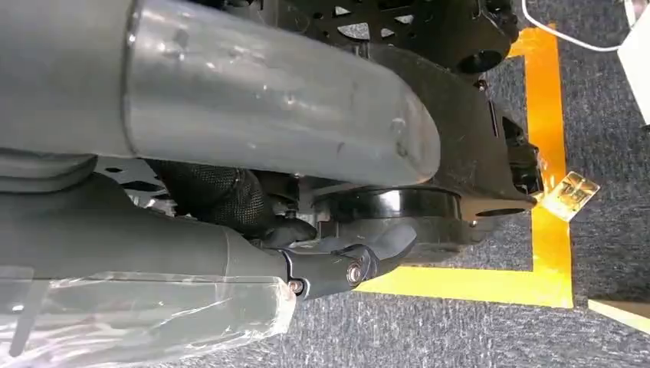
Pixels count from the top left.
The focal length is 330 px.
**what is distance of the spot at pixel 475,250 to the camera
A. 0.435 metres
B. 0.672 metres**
B

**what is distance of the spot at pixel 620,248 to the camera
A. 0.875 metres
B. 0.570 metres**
B

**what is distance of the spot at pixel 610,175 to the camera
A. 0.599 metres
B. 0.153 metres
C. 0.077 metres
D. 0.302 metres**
A

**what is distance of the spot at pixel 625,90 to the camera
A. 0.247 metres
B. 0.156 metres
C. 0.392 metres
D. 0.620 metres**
D

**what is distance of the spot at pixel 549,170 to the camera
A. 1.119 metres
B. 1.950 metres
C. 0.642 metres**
C

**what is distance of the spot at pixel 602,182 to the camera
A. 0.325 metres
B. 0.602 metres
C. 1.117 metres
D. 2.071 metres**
B

